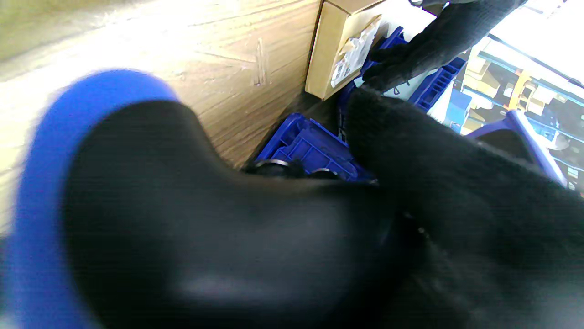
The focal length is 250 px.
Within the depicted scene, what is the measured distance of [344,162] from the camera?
292mm

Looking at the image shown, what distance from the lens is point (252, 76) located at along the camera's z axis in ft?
0.759

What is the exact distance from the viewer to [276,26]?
0.706ft

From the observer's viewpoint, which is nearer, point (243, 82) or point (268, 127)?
point (243, 82)

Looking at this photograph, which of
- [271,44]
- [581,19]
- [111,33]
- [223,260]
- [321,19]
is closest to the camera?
[223,260]

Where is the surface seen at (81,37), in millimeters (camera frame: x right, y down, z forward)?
(-100, -58, 114)

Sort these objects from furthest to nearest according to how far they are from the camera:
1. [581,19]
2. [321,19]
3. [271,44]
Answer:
[581,19] > [321,19] > [271,44]

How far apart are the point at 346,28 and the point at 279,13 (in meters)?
0.080

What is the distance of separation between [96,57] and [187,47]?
5.2 centimetres

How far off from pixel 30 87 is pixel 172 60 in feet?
0.230

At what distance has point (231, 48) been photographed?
0.191 meters

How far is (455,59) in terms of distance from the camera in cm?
41.1

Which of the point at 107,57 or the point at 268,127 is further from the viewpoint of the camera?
the point at 268,127

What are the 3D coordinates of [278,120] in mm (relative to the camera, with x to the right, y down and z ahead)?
(-24, -54, 329)

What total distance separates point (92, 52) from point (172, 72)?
46 mm

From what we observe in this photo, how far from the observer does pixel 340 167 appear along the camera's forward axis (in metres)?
0.291

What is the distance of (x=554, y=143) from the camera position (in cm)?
76.4

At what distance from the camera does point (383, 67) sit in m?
0.280

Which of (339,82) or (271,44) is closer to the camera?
(271,44)

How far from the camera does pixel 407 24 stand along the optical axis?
19.73 inches

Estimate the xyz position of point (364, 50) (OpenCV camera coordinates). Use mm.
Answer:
(91, -147, 329)

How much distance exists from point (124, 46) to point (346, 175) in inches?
9.10

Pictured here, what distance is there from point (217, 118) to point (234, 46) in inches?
2.57
